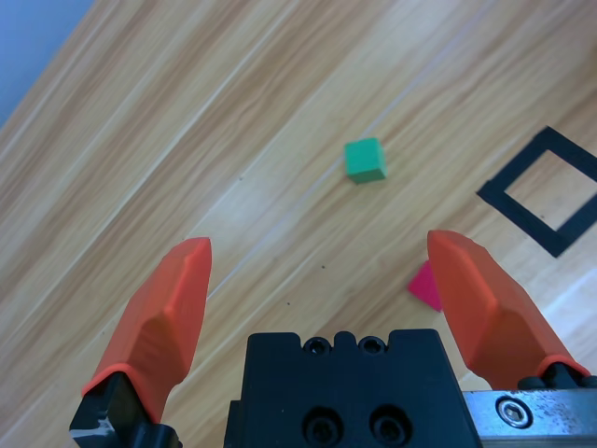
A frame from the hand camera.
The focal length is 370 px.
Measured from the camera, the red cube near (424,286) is 379 mm away.
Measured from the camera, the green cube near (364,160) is 431 mm away.
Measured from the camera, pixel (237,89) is 580 mm away.
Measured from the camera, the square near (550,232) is 376 mm away.
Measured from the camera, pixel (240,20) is 603 mm away.
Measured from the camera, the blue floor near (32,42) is 809 mm away.
